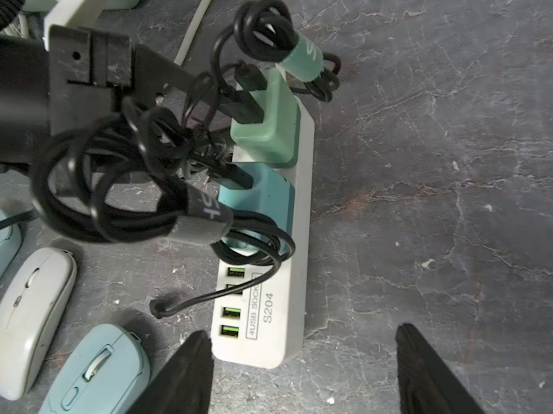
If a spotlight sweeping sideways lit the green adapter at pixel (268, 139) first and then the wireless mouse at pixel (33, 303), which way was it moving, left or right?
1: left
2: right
1
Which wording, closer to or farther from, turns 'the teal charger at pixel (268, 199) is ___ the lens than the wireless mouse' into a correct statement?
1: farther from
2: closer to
2
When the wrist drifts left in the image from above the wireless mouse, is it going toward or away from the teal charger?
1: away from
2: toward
1
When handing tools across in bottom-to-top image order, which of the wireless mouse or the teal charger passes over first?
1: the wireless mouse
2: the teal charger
1
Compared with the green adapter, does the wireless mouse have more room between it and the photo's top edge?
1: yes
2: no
1
